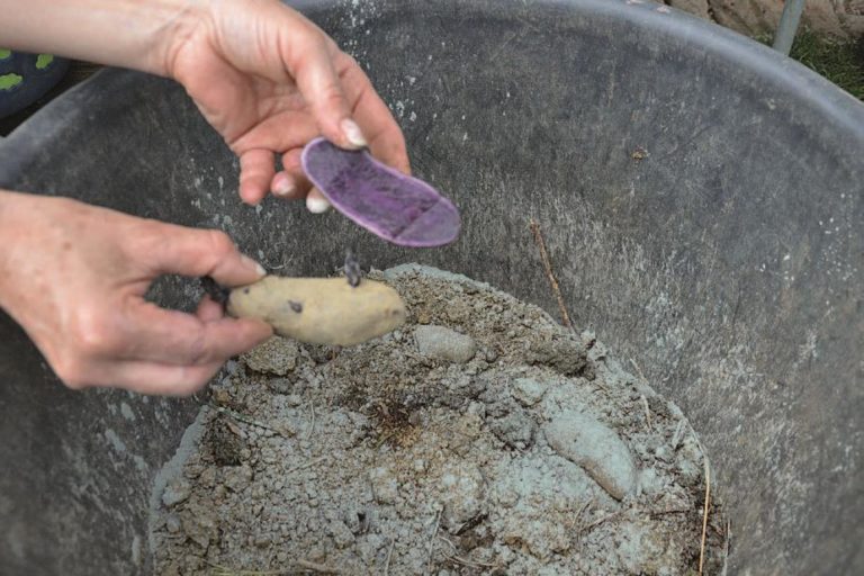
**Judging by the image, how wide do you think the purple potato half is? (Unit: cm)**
3.4 cm.

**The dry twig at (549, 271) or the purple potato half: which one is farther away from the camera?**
The dry twig.

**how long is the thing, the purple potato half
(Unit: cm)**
9.2 cm.

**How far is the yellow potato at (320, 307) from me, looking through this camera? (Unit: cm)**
63.0 cm.

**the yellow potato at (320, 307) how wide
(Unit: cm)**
3.3 cm.

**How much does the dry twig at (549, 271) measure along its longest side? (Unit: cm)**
8.1 cm.

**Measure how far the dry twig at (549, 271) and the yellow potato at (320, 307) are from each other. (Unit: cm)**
30.0 cm.

